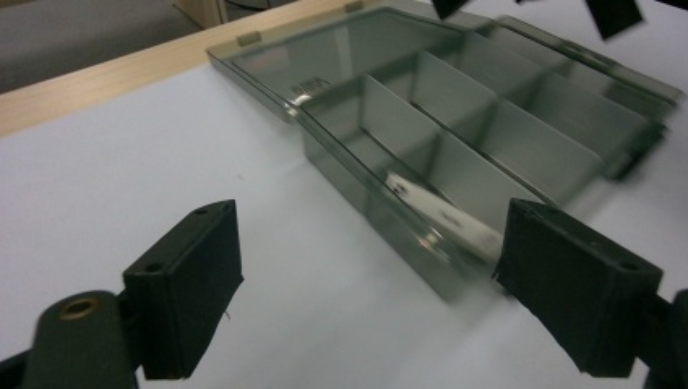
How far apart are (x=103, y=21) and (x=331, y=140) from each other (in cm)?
212.6

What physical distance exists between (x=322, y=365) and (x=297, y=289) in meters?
0.038

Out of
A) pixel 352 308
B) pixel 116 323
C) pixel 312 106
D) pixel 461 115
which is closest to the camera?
pixel 116 323

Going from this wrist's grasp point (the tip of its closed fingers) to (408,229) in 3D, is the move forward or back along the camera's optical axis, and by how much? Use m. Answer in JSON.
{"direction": "forward", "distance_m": 0.059}

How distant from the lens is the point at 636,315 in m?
0.067

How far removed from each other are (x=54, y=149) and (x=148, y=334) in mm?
235

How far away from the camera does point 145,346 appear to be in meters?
0.063

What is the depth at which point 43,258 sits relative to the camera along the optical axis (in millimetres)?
181

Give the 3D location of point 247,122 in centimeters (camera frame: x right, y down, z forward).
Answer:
(-6.9, -5.2, 25.3)

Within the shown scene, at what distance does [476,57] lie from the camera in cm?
25.3

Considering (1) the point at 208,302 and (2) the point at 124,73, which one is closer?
(1) the point at 208,302

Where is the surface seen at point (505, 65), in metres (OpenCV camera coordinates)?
(0.110, -0.089, 0.240)

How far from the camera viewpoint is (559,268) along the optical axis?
8.0 cm

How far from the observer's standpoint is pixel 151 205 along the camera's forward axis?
0.670ft

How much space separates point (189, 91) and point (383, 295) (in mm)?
217

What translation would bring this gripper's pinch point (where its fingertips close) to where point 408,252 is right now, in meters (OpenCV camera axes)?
(0.023, 0.022, 0.067)

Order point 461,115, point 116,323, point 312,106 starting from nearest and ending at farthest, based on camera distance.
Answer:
point 116,323 < point 312,106 < point 461,115

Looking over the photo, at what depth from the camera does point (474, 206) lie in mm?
191

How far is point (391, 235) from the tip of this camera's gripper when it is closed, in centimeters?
7.5

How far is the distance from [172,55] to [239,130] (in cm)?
16.4

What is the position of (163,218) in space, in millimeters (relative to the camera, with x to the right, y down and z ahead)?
(-103, 13, 199)

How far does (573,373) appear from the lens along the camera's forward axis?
0.153 metres

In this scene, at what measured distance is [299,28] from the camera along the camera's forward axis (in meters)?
0.337

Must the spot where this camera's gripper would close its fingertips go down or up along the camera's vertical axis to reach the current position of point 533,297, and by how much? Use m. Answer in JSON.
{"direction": "down", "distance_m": 0.019}

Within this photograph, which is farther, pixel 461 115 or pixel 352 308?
pixel 461 115

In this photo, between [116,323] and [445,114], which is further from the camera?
[445,114]

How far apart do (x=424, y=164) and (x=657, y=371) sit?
14.6cm
